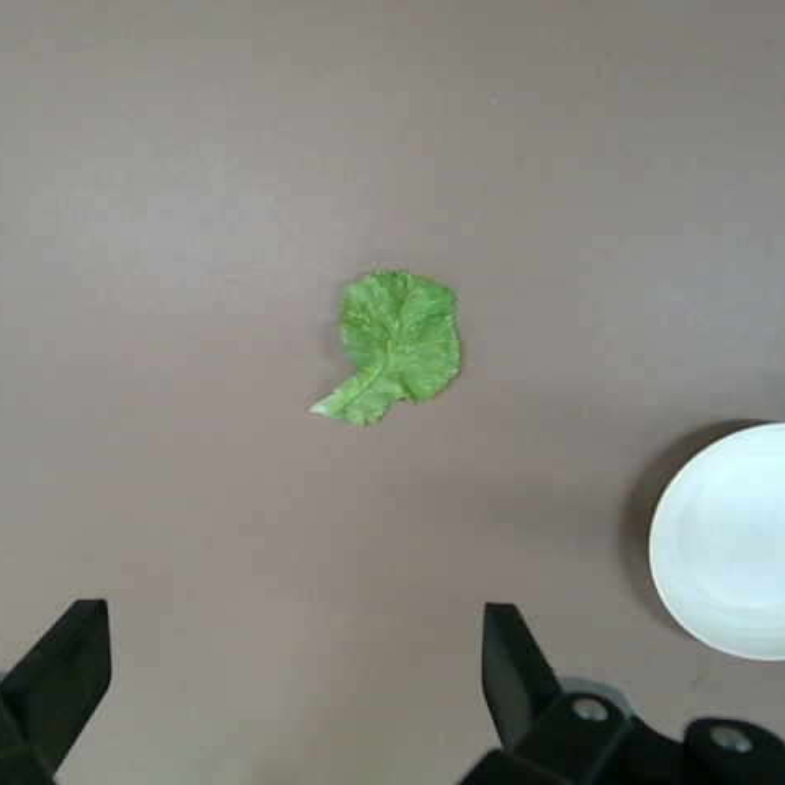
**Question:** would 0.18 m of forward travel leave the gripper short of the lettuce
**Answer:** Yes

**Question:** How much should the hand move up or down, in its own frame, to line up with the lettuce? Use metres. Tell me briefly.
**Answer:** 0.073 m up in the wrist view.

**Question:** How far do I need to slide sideways to line up with the lettuce? Use metres. Tell me briefly.
**Answer:** It's 0.062 m right.

